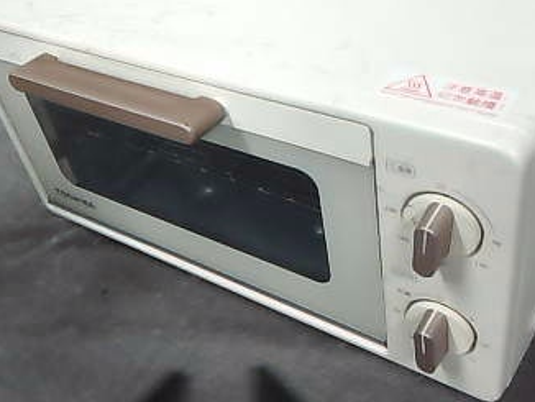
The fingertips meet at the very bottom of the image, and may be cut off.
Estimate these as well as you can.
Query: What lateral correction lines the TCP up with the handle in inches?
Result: left 1.0 inches
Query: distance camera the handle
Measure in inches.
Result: 14.3 inches
